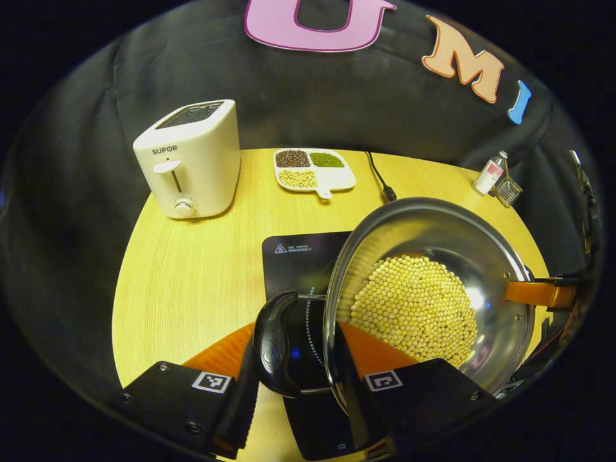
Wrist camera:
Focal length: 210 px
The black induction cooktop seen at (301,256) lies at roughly 22.1 cm from the camera.
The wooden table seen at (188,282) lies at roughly 22.1 cm from the camera.
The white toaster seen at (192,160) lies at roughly 20.3 cm from the camera.
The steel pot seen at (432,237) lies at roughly 21.1 cm from the camera.
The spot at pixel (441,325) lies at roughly 16.3 cm from the camera.
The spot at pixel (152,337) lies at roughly 16.1 cm from the camera.
